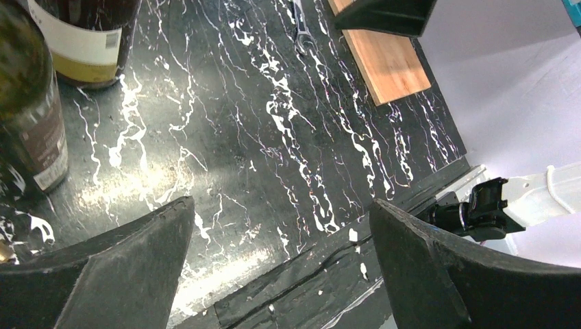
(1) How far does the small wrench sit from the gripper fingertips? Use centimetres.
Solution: 43.1
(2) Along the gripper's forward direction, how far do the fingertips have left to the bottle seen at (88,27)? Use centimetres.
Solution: 14.5
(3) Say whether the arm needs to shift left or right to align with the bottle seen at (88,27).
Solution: left
